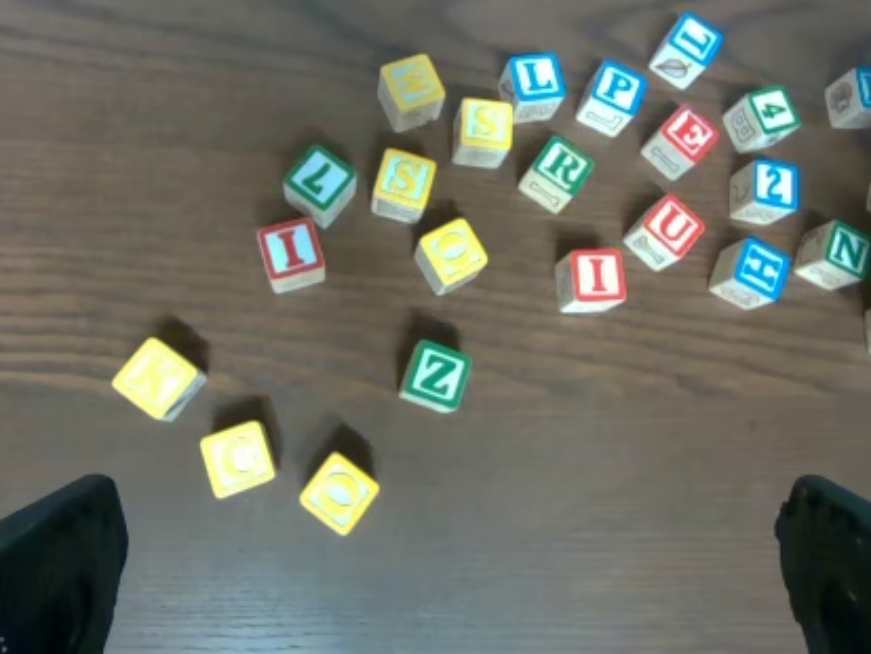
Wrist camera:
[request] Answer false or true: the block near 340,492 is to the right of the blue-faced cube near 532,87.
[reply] False.
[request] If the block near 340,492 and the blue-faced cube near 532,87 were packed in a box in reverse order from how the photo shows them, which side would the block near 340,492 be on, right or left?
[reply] Right.
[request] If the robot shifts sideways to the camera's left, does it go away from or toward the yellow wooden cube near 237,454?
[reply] Toward.
